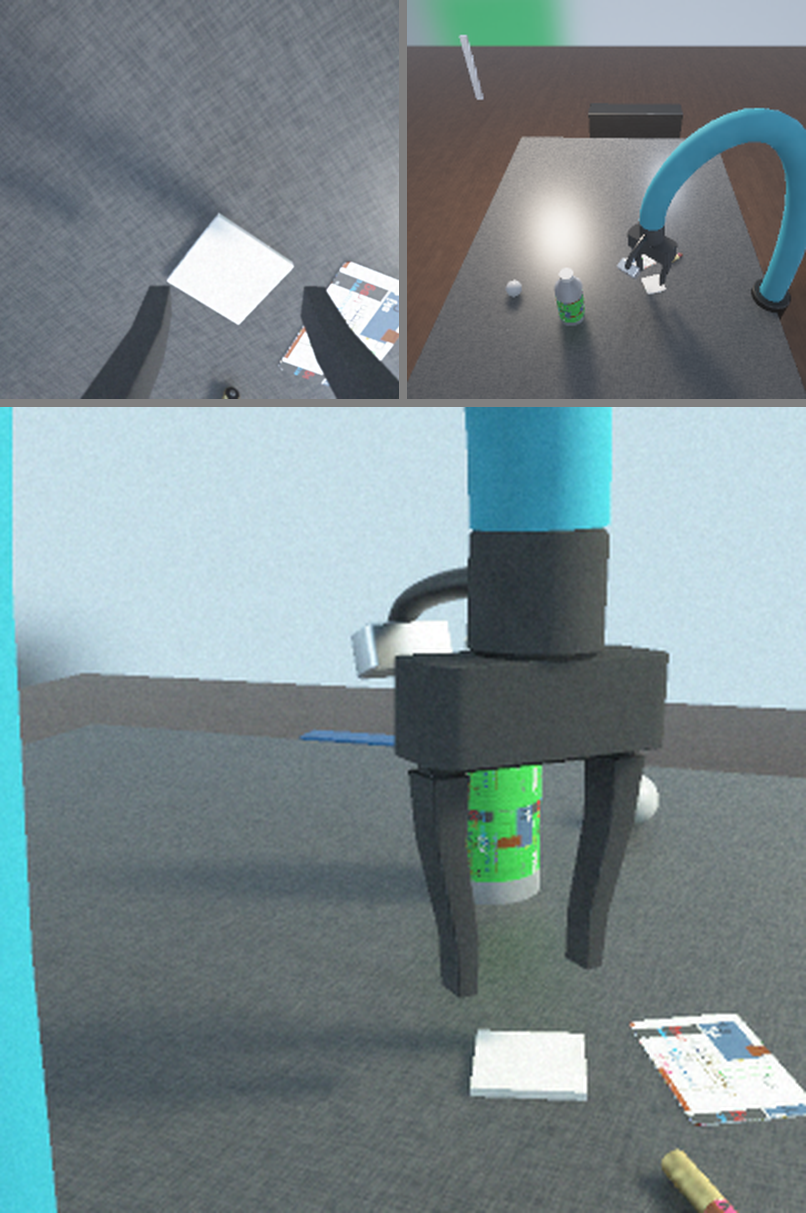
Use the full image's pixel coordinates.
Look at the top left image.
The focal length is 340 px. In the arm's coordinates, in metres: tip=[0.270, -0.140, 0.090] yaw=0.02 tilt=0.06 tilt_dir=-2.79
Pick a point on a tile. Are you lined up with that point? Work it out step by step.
Tile: pixel (230, 269)
Going straight down, the gripper lands at: (236, 258)
Error right in the picture ≈ -0.003 m
Error up in the picture ≈ -0.008 m
Picture right, in the arm's axes = (cos(yaw), sin(yaw)) = (cos(0.02), sin(0.02)) = (1.000, 0.020)
Picture up, in the arm's axes = (-sin(yaw), cos(yaw)) = (-0.020, 1.000)
Move = error right * picture right + error up * picture up = -0.003 * (1.000, 0.020) + (-0.008) * (-0.020, 1.000) = (-0.003, -0.008) m
New position = tip + move = (0.270, -0.140) + (-0.003, -0.008) = (0.267, -0.148) m
Distance to move = sqrt((-0.003)^2 + (-0.008)^2) = 0.009 m
Lined up (within 0.02 m)? 0.009 < 0.02, so yes
